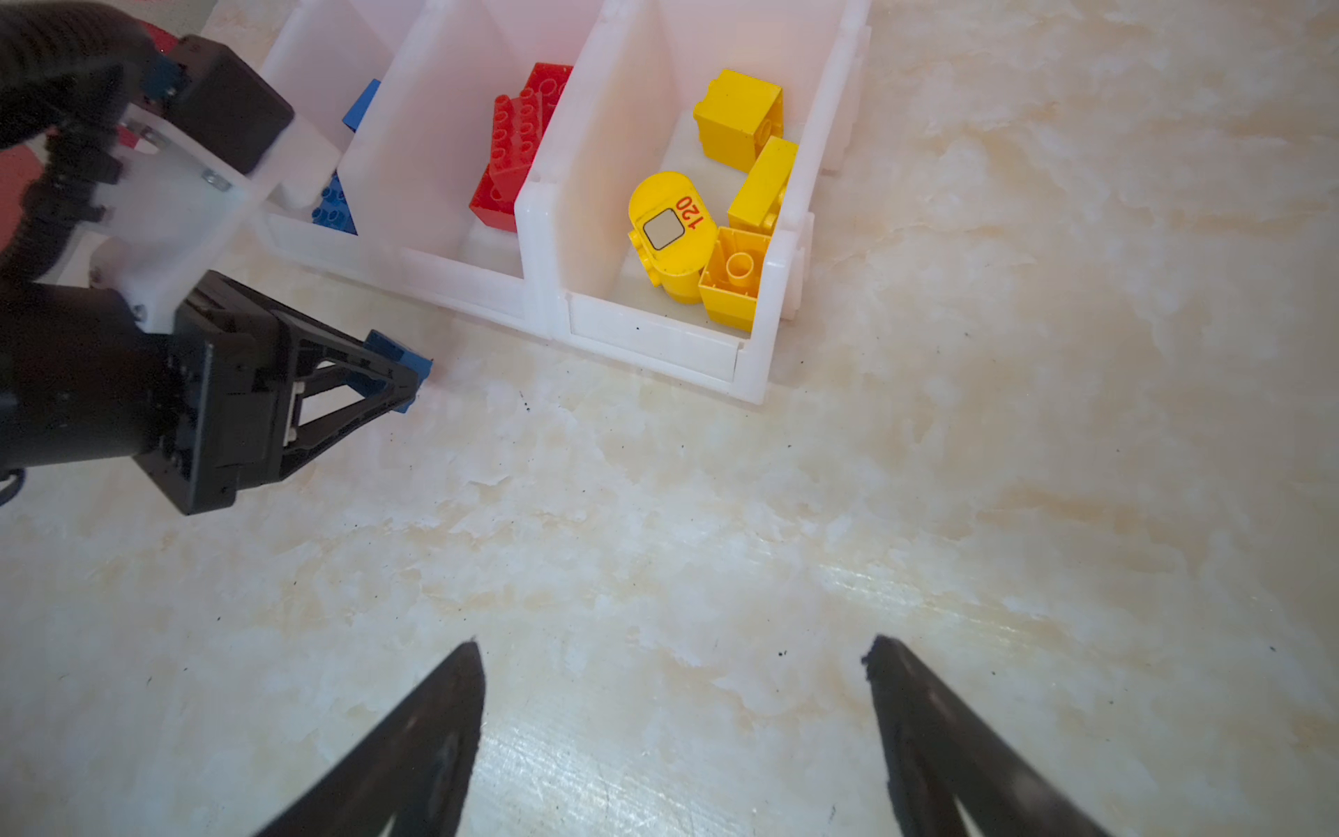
Operator: How wide is the yellow container near column 671, row 234, for grasping purposes? A rough figure will do.
Robot: 42 millimetres
